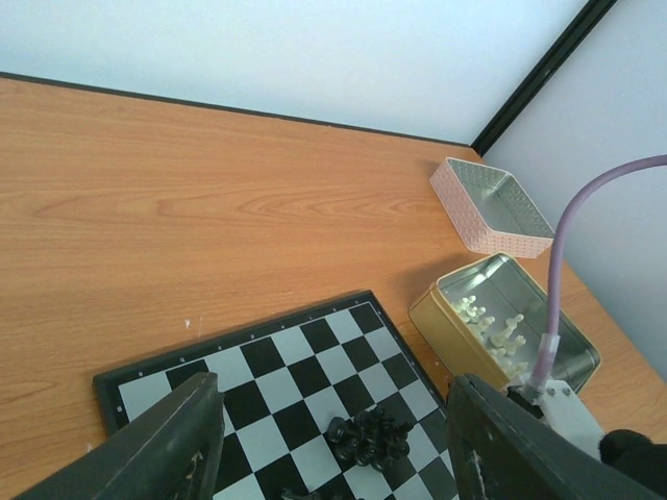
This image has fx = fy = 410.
Query: Compute the lateral displacement of the board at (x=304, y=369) from the center of the fingertips.
Options: left: 2.6 cm | right: 2.6 cm
Result: left: 2.6 cm
Query: how much further does the gripper need to advance to be level with the board
Options: 32.5 cm | 13.8 cm | 9.0 cm | 21.2 cm
Result: 21.2 cm
